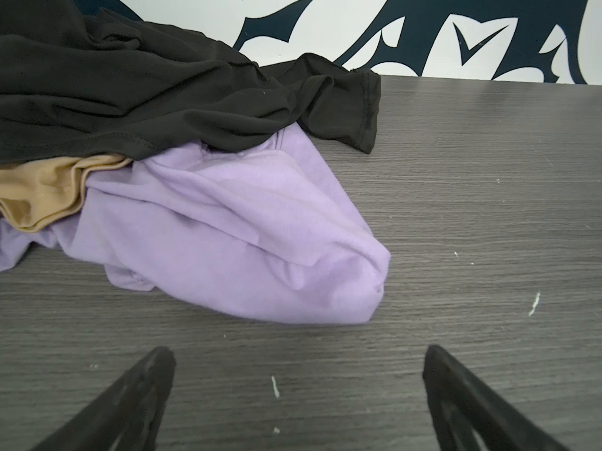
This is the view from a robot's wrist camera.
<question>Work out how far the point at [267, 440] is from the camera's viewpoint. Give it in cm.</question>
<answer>roughly 13.3 cm</answer>
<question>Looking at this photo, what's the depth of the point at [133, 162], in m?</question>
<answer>roughly 0.173 m</answer>
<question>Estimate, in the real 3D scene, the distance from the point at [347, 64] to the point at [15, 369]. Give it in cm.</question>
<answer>roughly 46.2 cm</answer>
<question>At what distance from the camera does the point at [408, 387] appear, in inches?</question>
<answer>roughly 6.0 in</answer>
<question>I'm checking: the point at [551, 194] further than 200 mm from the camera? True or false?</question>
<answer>true</answer>
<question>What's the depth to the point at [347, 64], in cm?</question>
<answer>roughly 39.6 cm</answer>
